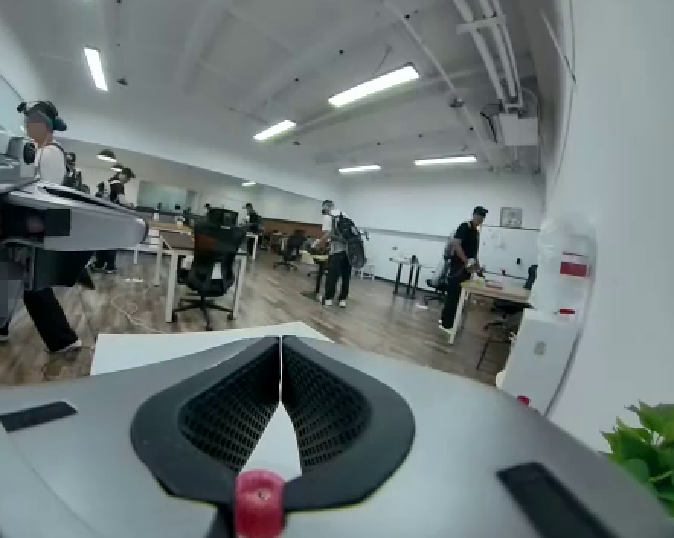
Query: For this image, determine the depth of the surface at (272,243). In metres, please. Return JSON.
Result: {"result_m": 6.060}
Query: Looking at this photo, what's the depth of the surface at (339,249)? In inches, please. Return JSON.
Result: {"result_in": 144.1}
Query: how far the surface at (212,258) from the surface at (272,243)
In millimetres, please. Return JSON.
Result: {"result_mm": 4126}
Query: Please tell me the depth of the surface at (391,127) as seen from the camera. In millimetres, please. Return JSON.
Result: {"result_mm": 4170}
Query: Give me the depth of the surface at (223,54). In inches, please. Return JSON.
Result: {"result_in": 88.1}
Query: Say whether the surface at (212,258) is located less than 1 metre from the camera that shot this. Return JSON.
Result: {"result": false}
